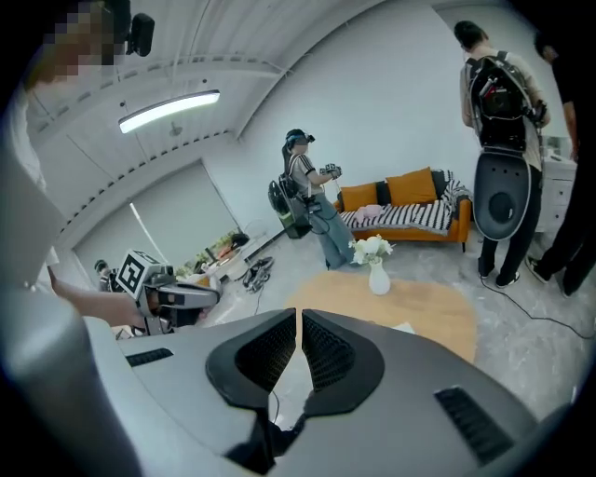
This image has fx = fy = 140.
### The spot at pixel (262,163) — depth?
Maybe 276.8 cm.

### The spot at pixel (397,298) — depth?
Maybe 55.6 cm.

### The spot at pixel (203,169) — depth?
Maybe 250.7 cm.

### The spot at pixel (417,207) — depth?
Maybe 118.6 cm.

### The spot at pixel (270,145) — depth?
Maybe 236.2 cm.

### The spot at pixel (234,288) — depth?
Maybe 232.7 cm.

